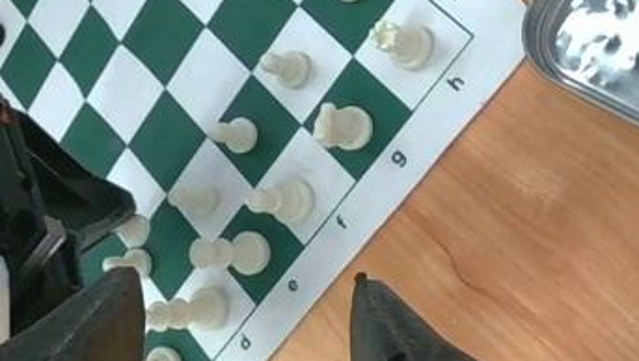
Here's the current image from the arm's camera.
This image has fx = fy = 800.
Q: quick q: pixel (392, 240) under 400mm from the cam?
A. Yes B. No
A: A. Yes
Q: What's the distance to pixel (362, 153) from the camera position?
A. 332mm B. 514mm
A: A. 332mm
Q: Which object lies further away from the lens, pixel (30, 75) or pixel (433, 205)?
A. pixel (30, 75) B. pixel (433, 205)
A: A. pixel (30, 75)
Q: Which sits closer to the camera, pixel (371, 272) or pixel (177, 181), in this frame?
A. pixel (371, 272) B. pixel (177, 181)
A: A. pixel (371, 272)
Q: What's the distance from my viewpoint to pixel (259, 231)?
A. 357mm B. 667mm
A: A. 357mm
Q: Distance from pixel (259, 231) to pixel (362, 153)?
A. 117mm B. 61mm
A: B. 61mm
